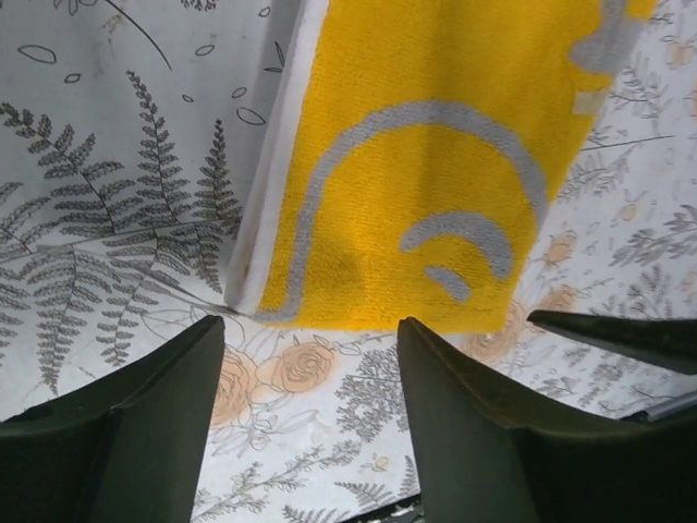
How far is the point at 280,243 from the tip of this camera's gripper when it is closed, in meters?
0.029

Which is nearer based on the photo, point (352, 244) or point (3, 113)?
point (3, 113)

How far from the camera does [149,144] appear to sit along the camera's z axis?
13.9 cm

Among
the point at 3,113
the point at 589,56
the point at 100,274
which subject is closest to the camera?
the point at 3,113

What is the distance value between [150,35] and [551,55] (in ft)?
0.430

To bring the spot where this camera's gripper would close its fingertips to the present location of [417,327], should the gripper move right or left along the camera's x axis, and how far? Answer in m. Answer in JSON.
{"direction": "right", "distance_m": 0.032}

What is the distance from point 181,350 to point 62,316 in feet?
0.219

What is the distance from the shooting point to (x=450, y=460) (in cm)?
9.1

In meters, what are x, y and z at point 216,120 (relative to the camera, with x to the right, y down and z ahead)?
(-0.042, -0.044, 0.145)

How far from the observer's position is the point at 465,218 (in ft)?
0.600

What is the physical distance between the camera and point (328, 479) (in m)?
0.241

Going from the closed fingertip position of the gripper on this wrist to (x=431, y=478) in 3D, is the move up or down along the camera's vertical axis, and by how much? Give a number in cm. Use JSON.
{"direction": "down", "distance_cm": 2.8}

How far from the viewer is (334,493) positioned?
0.248 meters

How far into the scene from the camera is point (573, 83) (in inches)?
6.79

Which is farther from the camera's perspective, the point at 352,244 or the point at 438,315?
the point at 438,315

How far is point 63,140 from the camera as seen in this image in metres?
0.128

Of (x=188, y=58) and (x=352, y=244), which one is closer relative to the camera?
(x=188, y=58)

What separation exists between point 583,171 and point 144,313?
0.204 m

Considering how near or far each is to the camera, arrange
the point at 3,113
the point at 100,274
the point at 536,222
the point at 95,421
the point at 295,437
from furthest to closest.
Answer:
the point at 295,437 → the point at 536,222 → the point at 100,274 → the point at 3,113 → the point at 95,421

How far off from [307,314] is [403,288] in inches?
1.55

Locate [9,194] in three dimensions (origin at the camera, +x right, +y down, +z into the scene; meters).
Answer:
(-0.097, -0.019, 0.127)

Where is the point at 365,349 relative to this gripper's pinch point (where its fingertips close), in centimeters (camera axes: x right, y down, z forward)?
(2.0, 1.9, 6.5)

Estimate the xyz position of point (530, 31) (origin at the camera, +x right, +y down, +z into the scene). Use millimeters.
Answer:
(61, -77, 160)

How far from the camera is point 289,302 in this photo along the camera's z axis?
0.164m

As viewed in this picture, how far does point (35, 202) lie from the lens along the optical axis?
130 millimetres

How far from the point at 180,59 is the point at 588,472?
0.450 feet

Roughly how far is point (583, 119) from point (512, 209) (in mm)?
41
